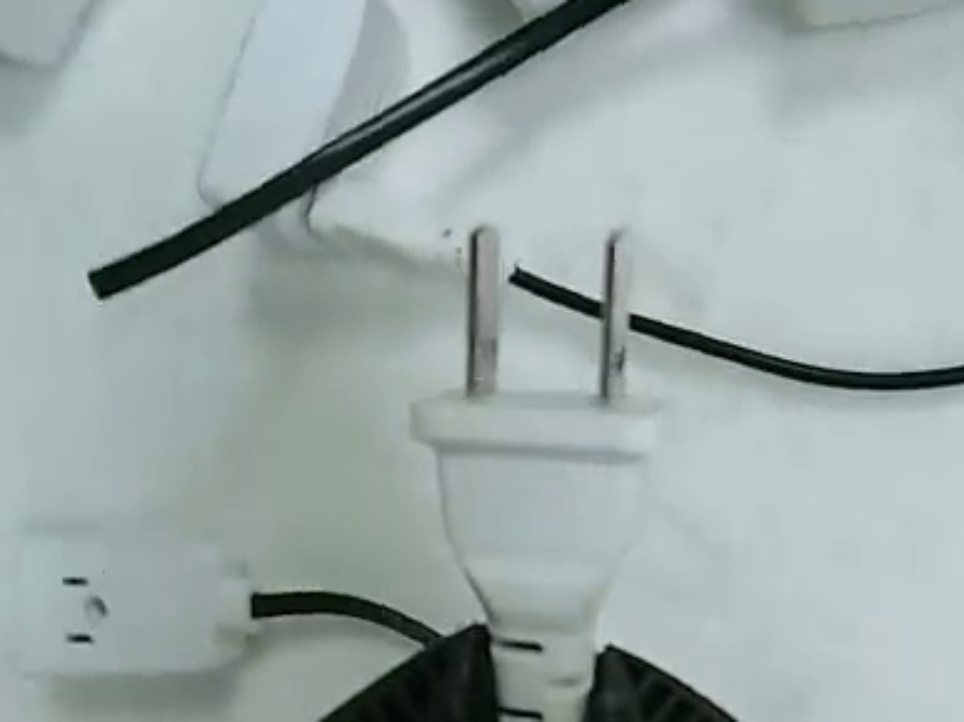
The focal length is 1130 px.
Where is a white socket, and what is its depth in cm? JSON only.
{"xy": [123, 610], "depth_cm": 25.6}
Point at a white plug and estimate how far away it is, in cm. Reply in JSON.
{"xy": [533, 473], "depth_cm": 11.9}
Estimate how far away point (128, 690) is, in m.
0.276
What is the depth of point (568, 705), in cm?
12.9
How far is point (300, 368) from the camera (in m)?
0.255
